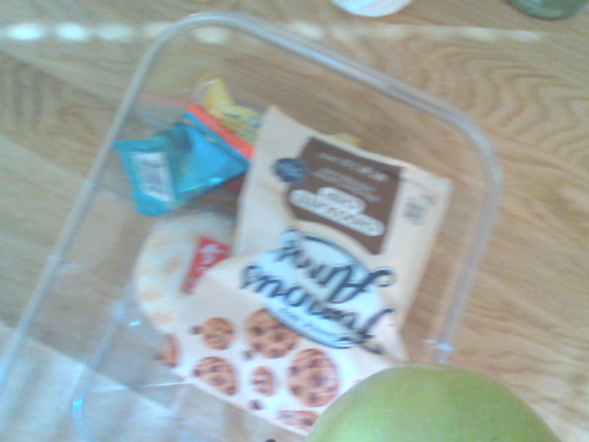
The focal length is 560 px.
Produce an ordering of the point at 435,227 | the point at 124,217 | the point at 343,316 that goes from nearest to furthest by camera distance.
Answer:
the point at 343,316 < the point at 435,227 < the point at 124,217

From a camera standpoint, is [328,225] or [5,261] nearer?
[328,225]

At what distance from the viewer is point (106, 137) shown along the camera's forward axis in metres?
0.344

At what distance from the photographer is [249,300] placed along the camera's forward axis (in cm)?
26.0

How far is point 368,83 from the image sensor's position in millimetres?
351

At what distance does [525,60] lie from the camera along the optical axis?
1.167 ft

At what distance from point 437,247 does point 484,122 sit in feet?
0.275

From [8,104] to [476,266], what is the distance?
301mm

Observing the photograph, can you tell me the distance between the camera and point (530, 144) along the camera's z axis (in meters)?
0.348

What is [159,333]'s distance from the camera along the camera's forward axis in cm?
32.4

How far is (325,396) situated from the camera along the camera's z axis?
269mm

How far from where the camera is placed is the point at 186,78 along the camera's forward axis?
0.350m

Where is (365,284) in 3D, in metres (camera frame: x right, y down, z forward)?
(0.034, 0.033, 0.273)

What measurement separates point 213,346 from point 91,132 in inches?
6.55

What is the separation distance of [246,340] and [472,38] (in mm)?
239

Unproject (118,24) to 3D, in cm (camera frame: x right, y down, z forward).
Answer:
(-11.2, -12.0, 35.4)

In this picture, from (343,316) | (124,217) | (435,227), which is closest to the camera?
(343,316)

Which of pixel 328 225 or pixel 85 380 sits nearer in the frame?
pixel 328 225

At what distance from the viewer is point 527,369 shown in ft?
1.082

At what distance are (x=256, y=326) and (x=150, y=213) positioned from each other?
0.312 feet

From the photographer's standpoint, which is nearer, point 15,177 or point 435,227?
point 435,227

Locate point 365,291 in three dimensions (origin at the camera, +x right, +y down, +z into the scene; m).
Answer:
(0.034, 0.037, 0.273)

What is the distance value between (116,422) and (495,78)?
1.008ft
